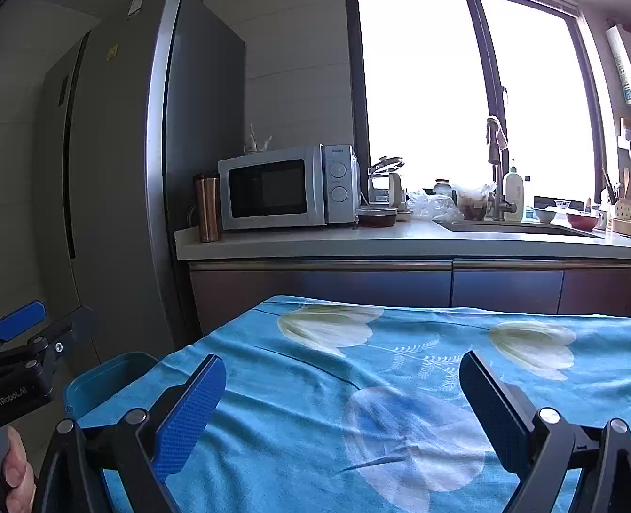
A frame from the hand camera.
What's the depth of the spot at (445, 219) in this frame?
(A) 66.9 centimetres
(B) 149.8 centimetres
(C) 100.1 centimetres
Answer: C
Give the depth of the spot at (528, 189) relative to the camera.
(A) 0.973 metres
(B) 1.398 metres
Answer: A
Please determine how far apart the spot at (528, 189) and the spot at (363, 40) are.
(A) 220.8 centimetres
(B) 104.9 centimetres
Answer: B
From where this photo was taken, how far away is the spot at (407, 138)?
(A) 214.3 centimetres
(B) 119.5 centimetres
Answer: B
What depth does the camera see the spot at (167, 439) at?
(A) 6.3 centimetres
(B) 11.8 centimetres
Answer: A
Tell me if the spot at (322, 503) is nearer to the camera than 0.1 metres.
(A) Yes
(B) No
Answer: B
